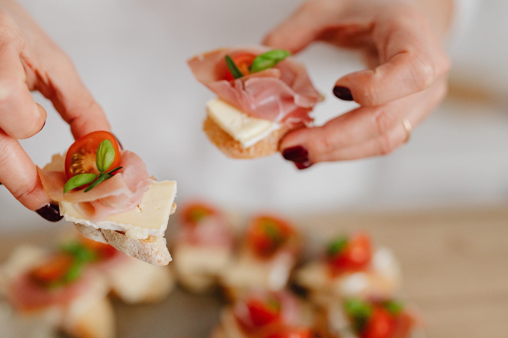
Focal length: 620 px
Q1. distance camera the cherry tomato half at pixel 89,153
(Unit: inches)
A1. Around 10.6 inches.

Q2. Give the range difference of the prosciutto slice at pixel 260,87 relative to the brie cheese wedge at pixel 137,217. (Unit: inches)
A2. 1.9 inches more distance.

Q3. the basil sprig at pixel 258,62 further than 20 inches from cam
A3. No.

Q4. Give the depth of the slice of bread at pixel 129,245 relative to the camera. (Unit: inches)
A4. About 11.2 inches from the camera.

